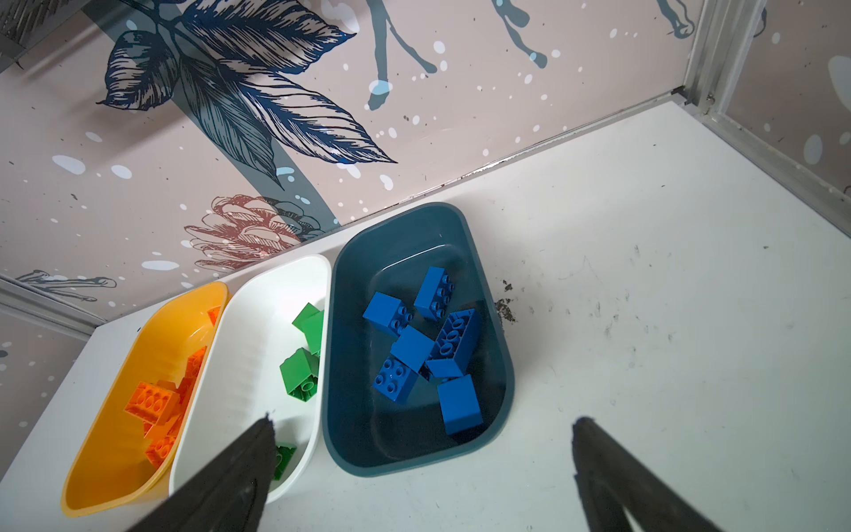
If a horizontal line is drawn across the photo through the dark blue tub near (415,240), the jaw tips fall below it.
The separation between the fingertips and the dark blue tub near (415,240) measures 12 inches.
